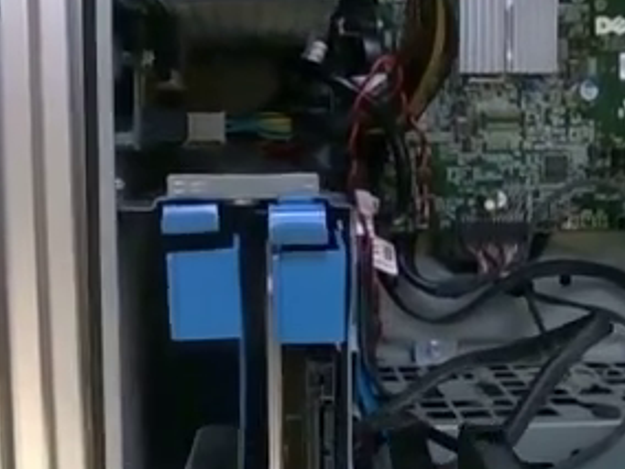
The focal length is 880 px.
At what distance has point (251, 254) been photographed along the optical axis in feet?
0.86

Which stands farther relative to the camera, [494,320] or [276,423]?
[494,320]

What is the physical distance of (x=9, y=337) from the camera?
40.5 centimetres

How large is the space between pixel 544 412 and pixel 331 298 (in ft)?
0.45

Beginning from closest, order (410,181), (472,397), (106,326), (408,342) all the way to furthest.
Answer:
(106,326) → (410,181) → (472,397) → (408,342)

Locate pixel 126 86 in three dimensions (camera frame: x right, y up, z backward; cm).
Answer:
(-5.6, 4.5, -26.0)

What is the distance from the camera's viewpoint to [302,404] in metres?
0.26

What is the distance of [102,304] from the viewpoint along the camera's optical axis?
23.9 centimetres

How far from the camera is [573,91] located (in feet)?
1.29

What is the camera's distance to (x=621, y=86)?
0.40 m

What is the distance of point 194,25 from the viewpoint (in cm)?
28.8

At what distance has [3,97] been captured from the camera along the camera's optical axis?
395 mm

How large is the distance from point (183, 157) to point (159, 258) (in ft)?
0.14

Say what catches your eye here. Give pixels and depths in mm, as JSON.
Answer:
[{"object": "disk", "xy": [309, 415], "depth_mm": 257}]

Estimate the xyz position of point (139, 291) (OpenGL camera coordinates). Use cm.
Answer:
(-5.3, -1.7, -26.6)

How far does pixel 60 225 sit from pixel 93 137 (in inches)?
6.93

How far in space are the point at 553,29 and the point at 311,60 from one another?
10.9 centimetres

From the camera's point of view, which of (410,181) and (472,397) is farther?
(472,397)
